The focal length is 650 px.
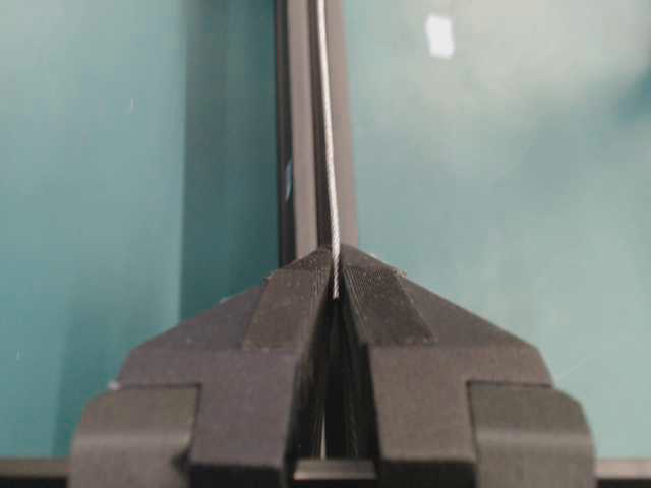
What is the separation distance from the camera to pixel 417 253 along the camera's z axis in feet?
0.782

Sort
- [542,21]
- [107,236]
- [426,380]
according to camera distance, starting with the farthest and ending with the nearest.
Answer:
[542,21] → [107,236] → [426,380]

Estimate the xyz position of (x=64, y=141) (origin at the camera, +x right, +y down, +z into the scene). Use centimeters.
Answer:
(-8.2, -3.2, 21.1)

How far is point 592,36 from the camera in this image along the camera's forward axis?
12.31 inches

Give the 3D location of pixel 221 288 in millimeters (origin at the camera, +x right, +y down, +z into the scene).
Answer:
(-30, 16, 210)

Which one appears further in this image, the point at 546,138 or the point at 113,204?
the point at 546,138

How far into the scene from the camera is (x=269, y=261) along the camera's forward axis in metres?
0.218

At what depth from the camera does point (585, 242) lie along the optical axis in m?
0.265

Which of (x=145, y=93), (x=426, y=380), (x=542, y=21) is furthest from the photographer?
(x=542, y=21)

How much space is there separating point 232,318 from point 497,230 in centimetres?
19.0

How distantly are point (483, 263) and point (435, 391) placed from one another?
192 millimetres

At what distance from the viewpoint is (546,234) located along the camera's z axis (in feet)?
0.854

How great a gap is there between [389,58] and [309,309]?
20.2 cm

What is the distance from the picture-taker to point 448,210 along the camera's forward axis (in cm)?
24.9

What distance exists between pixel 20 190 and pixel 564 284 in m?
0.200

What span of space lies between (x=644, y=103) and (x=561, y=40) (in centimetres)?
5.0

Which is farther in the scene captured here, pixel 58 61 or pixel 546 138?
pixel 546 138

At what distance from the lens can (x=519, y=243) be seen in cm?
25.4

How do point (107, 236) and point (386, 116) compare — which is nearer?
point (107, 236)

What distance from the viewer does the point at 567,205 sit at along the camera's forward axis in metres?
0.269

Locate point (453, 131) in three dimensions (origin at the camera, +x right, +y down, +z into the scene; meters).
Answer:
(0.056, -0.044, 0.264)

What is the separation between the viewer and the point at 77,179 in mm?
208

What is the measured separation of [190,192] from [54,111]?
0.170ft
